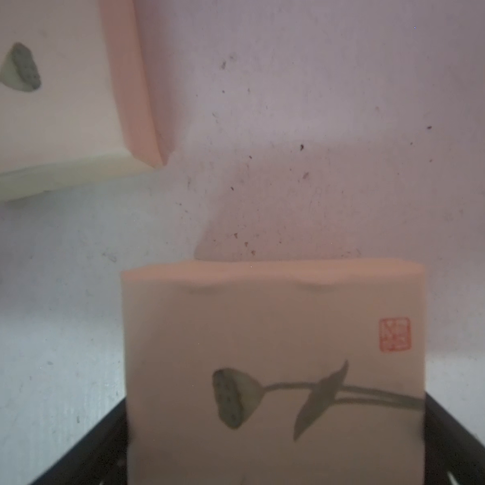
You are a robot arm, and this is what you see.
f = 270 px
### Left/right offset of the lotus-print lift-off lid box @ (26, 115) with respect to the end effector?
93 millimeters left.

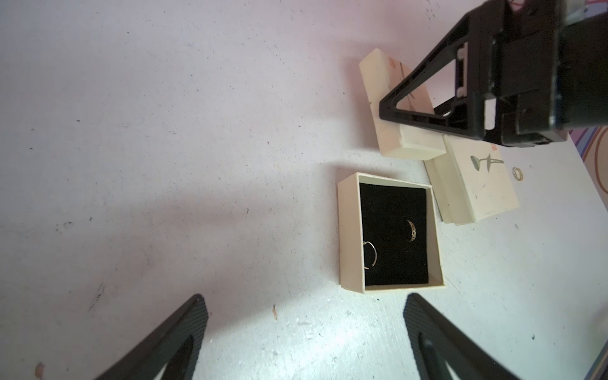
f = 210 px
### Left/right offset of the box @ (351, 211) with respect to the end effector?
39 millimeters right.

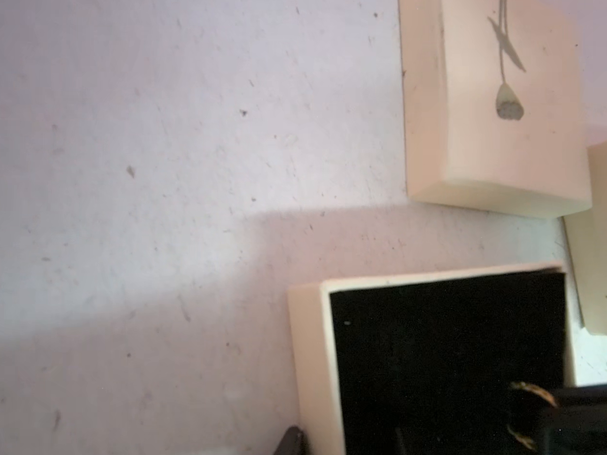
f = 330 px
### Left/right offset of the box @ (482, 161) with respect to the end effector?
49 millimeters right.

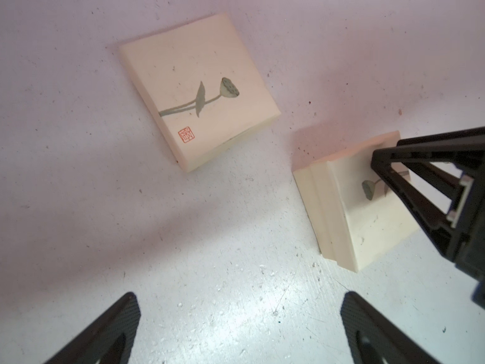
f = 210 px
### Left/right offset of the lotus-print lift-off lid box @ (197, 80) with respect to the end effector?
30 millimeters left.

